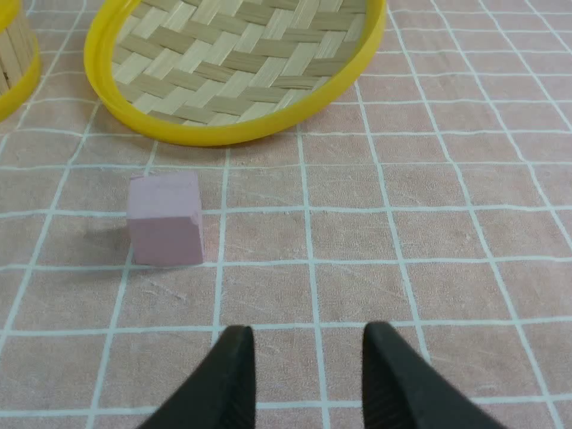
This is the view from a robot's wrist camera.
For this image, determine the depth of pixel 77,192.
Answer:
32.5 centimetres
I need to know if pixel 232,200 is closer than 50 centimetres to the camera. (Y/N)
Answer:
Y
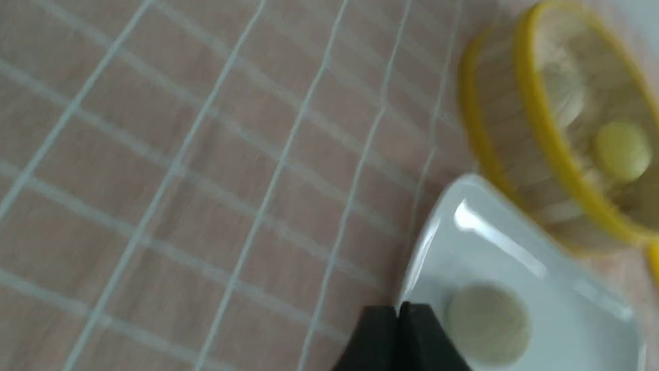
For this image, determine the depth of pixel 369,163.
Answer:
37.1 centimetres
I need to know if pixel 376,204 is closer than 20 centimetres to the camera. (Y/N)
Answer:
N
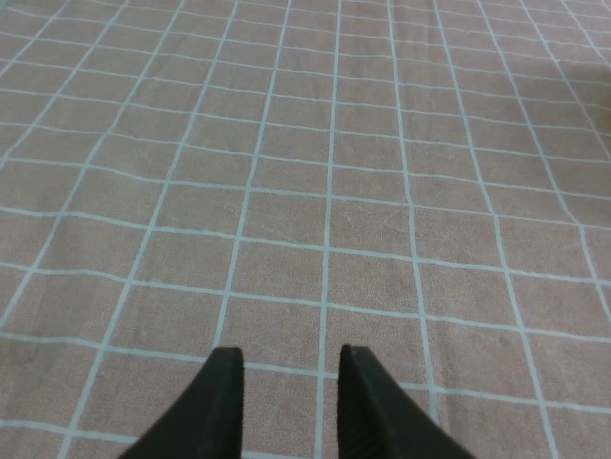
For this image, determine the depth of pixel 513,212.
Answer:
35.4 centimetres
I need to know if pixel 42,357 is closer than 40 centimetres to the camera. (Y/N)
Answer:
Y
